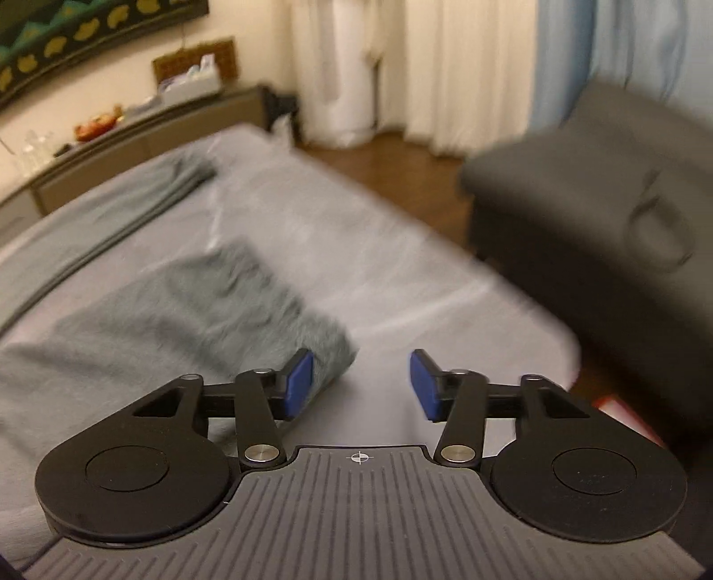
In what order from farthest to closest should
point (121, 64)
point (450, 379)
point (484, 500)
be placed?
point (121, 64) > point (450, 379) > point (484, 500)

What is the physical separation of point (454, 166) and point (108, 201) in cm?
134.1

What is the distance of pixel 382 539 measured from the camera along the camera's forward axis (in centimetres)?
4.2

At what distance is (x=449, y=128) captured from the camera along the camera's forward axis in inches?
53.53

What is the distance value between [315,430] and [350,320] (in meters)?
0.079

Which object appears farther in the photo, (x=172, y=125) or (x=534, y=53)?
(x=172, y=125)

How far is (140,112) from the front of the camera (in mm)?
1192

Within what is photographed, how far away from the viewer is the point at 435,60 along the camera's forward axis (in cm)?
119.7

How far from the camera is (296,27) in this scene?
1.247m

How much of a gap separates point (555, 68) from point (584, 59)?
12.9 cm

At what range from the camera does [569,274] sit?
0.560 metres

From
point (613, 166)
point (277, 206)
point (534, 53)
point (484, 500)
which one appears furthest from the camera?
point (534, 53)

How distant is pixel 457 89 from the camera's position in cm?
119.3

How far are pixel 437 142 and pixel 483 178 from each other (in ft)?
3.138

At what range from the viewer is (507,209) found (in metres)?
0.602

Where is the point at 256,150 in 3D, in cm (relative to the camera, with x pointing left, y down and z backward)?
(16.1, -20.8, -45.7)

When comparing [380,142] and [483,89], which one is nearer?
[483,89]

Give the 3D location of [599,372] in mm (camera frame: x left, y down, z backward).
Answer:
(-604, 217, -672)

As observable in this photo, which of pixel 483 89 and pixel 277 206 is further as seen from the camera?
pixel 483 89

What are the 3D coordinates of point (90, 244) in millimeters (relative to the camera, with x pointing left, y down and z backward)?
(343, -54, -311)

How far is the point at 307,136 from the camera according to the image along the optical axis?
65.23 inches

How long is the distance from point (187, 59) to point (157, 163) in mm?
1327

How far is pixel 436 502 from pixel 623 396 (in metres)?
0.888
